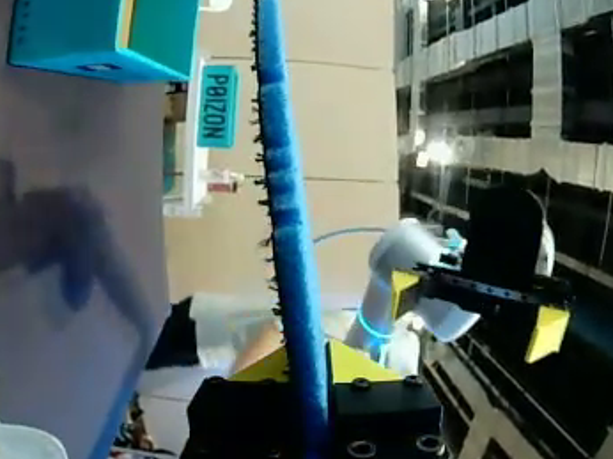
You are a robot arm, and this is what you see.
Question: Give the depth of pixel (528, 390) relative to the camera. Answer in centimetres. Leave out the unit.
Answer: 455.7

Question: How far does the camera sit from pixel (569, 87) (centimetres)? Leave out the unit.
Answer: 386.8

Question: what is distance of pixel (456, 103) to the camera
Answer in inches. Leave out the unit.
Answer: 255.0

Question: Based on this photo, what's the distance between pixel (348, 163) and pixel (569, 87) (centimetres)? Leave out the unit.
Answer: 388.0

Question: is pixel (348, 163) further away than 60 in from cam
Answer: Yes

